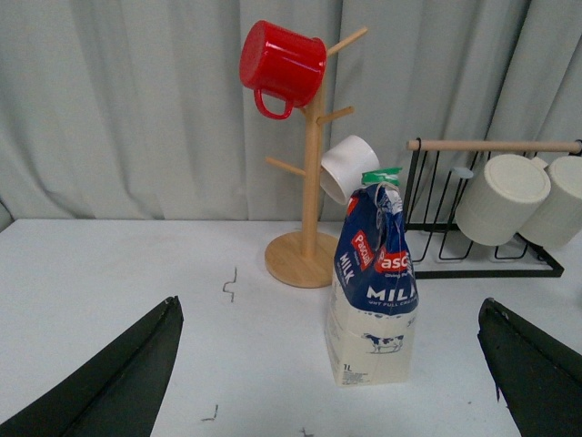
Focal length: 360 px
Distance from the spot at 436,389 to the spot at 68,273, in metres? It's about 0.494 metres.
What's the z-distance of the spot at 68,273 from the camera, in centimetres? Maybe 51.0 centimetres.
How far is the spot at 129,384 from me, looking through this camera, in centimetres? Somewhere near 7.4 centimetres.
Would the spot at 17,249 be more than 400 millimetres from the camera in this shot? yes
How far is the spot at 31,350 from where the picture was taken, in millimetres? It's 400 millimetres away.
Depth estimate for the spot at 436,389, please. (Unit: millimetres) I'd estimate 365 millimetres.
